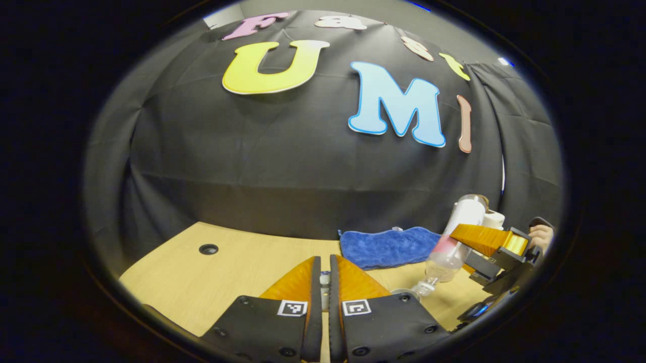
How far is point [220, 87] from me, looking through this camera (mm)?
Around 341 mm

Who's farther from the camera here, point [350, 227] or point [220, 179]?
Point [350, 227]

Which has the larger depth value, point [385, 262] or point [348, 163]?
Point [348, 163]

